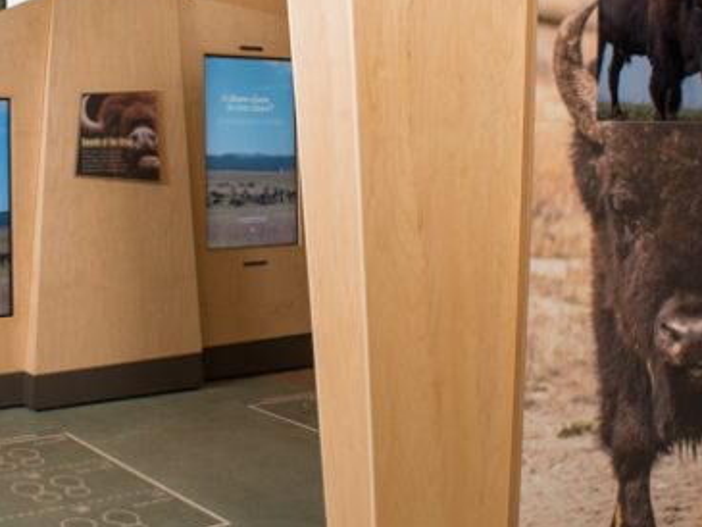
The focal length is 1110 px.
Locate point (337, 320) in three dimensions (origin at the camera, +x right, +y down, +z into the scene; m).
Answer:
(-0.04, 0.15, 3.16)

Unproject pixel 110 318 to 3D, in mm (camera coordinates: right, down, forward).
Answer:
(-1344, 297, 6203)

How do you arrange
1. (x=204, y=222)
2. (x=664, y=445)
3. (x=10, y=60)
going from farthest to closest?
1. (x=204, y=222)
2. (x=10, y=60)
3. (x=664, y=445)

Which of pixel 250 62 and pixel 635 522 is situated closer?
pixel 635 522

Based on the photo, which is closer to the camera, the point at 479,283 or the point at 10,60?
the point at 479,283

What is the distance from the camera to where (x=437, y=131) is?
305 centimetres

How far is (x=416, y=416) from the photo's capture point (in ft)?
10.2

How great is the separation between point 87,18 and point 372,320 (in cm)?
364

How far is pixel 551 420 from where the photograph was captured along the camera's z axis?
3233 millimetres

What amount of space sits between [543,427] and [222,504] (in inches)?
68.2

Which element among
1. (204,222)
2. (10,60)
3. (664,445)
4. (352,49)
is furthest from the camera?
(204,222)

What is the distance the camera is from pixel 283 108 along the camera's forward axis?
7.04 meters

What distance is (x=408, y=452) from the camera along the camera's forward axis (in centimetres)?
311

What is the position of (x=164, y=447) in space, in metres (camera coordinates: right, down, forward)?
(-0.89, 0.85, 5.33)

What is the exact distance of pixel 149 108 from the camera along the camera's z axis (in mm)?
6171

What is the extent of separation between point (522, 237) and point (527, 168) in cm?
20

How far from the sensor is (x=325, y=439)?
3352 mm

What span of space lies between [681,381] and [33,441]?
322cm

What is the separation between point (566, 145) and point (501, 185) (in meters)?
0.22

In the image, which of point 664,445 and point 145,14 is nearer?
point 664,445

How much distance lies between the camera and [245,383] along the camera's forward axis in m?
6.83

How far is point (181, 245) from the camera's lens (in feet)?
20.9

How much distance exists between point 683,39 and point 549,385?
1.11 meters
